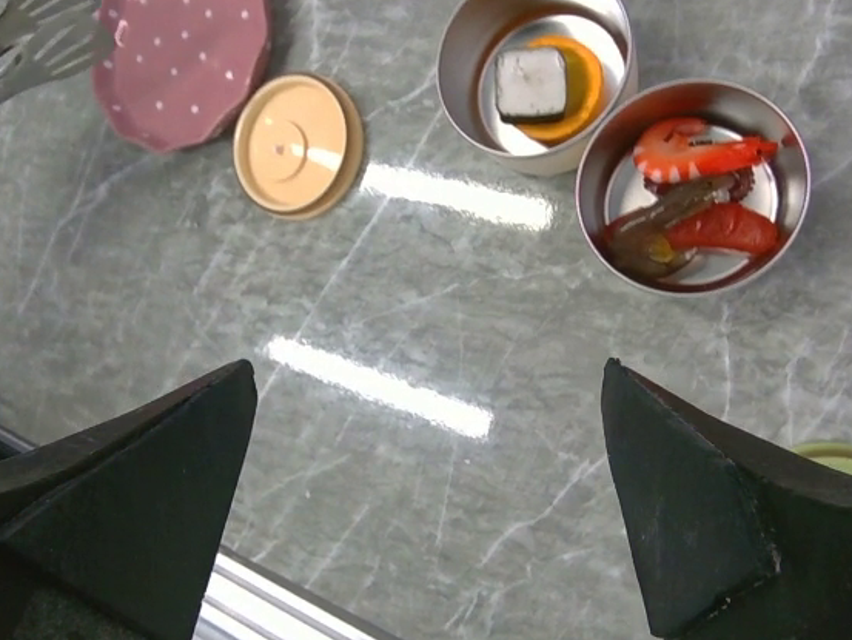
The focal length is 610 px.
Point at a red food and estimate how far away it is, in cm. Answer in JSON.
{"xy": [727, 225], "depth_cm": 33.6}
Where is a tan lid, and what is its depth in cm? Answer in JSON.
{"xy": [299, 130], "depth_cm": 46.9}
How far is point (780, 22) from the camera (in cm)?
35.7
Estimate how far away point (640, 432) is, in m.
0.12
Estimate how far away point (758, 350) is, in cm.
36.0
